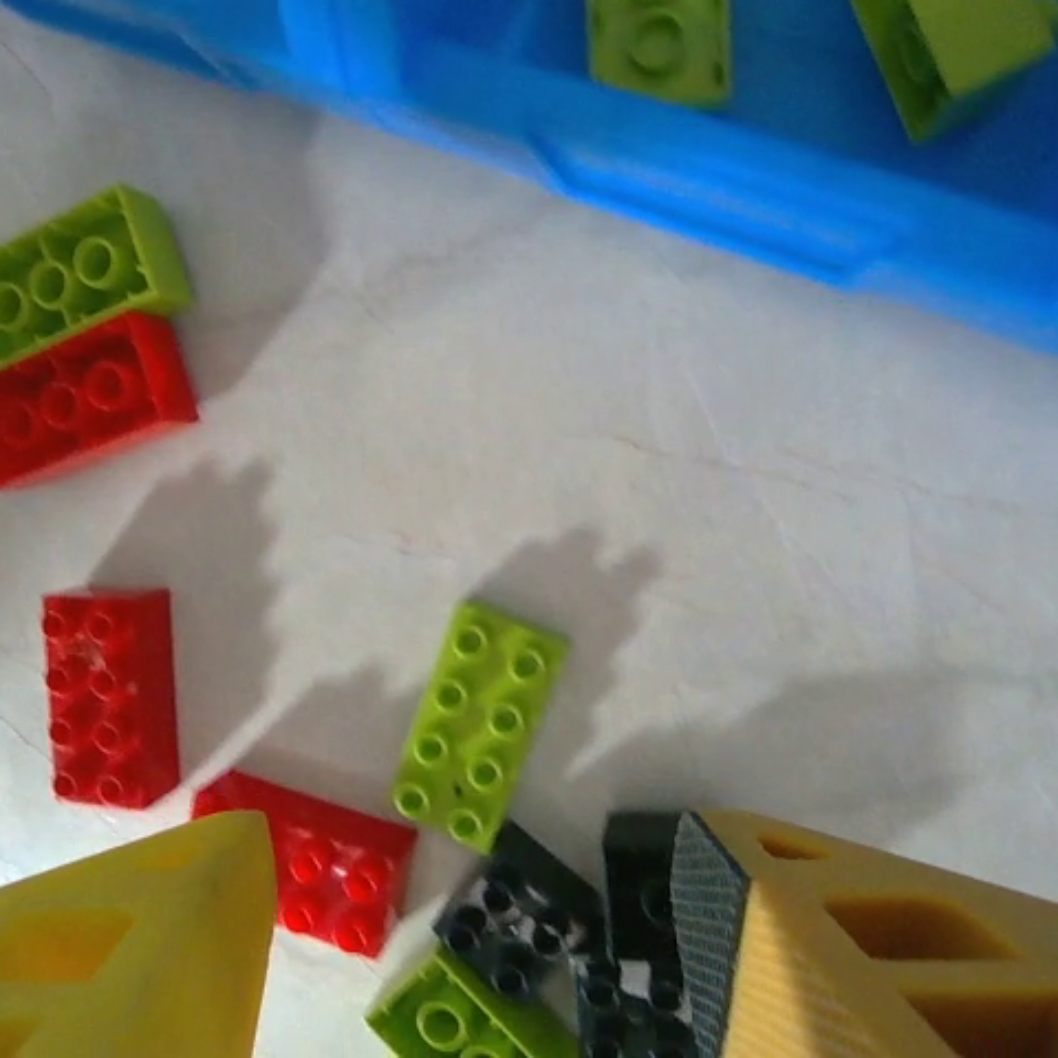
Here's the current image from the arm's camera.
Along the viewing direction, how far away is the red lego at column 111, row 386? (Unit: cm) 24.2 cm
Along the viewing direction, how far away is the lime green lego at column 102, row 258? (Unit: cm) 24.1 cm
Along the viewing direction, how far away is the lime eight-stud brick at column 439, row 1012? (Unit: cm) 23.7 cm
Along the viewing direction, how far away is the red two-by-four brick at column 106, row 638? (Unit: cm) 24.5 cm
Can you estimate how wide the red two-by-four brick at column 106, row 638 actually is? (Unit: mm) 36 mm
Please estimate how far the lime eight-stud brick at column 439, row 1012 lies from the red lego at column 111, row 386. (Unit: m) 0.196 m
